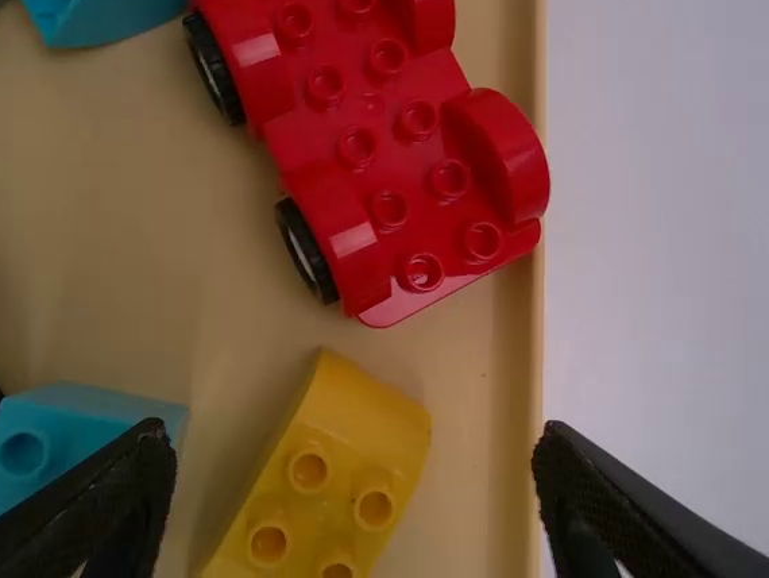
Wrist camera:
How should the jaws travel relative to themselves to get to the yellow curved brick @ [331, 471] (cm)?
0.4 to the left / 1.7 down / 1.0 forward

Is 7 cm more than the distance from the fingertips to the light blue sloped brick @ [74, 443]? (Y/N)
Y

how far ahead along the gripper direction is the wooden tray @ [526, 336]
Use cm. Just the number.
4.8

In the left-right direction, how far is the wooden tray from the fingers (cm)?
4.7 to the right

